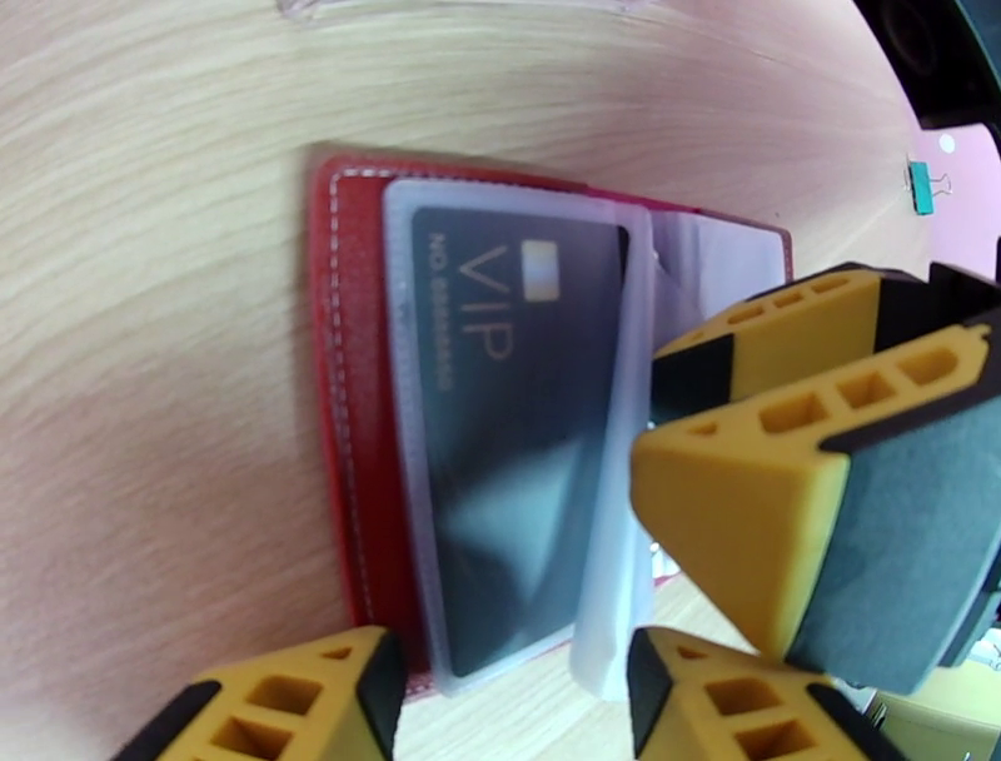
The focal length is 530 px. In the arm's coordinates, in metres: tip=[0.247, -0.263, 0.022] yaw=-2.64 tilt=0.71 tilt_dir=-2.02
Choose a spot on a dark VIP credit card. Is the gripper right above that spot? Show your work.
Dark VIP credit card: at (516, 292)
Going straight down, the gripper lands at: (481, 625)
Error right in the picture ≈ 0.006 m
Error up in the picture ≈ 0.065 m
Picture right, in the arm's axes = (cos(yaw), sin(yaw)) = (cos(-2.64), sin(-2.64)) = (-0.877, -0.481)
Picture up, in the arm's axes = (-sin(yaw), cos(yaw)) = (0.481, -0.877)
Move = error right * picture right + error up * picture up = 0.006 * (-0.877, -0.481) + 0.065 * (0.481, -0.877) = (0.026, -0.060) m
Target = tip + move = (0.247, -0.263) + (0.026, -0.060) = (0.273, -0.323) m
Length of the move = sqrt(0.026^2 + (-0.060)^2) = 0.065 m
Lined up (within 0.02 m)? 0.065 >= 0.02, so no
